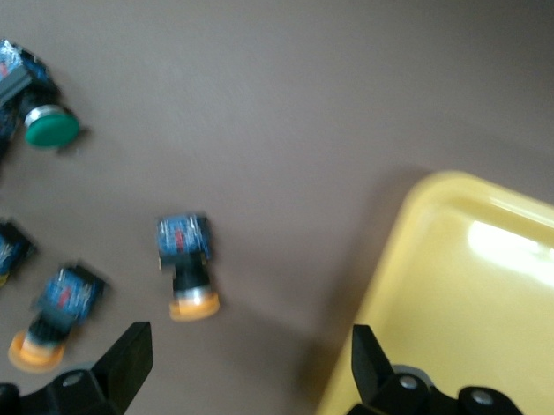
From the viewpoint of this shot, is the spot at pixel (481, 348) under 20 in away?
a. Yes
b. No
a
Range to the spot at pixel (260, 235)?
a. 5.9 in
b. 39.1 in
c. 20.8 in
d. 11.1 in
d
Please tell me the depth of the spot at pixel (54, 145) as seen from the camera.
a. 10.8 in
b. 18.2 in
a
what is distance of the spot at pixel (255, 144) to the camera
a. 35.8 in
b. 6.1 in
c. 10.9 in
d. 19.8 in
c
